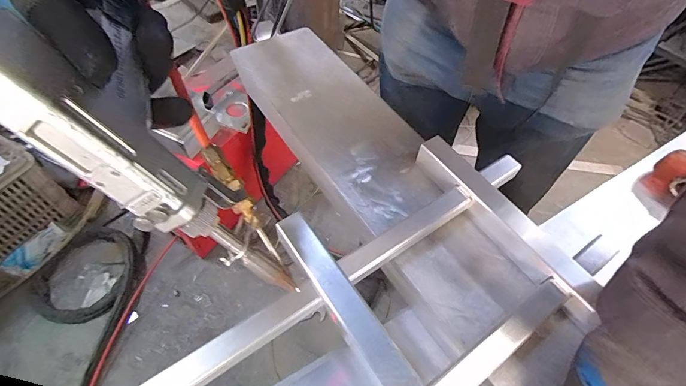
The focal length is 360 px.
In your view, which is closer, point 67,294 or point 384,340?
point 384,340

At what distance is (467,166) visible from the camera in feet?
1.489

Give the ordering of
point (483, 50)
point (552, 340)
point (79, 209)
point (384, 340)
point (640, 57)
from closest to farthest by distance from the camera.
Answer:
point (384, 340) → point (552, 340) → point (483, 50) → point (640, 57) → point (79, 209)

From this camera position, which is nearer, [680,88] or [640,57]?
[640,57]

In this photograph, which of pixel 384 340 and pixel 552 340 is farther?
pixel 552 340

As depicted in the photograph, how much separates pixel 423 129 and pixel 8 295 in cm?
123.2

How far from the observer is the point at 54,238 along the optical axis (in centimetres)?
110.5

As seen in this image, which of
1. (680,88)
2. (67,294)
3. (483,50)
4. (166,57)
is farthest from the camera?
(680,88)

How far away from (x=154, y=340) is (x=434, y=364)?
3.021ft

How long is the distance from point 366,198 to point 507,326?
0.205m

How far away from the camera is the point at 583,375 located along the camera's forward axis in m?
0.297

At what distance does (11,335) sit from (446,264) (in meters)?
1.230

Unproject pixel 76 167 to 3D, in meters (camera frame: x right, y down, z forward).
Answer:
(-0.149, -0.014, 0.202)

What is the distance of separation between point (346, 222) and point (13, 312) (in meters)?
0.992

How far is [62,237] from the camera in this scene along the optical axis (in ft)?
3.658

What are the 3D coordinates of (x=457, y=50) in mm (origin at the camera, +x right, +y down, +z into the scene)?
(168, -209, 531)

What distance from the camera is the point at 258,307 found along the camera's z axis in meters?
1.060

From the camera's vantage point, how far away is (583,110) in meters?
0.490

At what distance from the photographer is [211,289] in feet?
3.540

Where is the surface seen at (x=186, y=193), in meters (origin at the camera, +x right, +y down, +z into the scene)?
(-0.099, 0.001, 0.228)

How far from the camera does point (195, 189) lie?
23.6 cm

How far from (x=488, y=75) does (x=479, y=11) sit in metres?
0.078

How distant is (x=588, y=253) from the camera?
38.3 centimetres
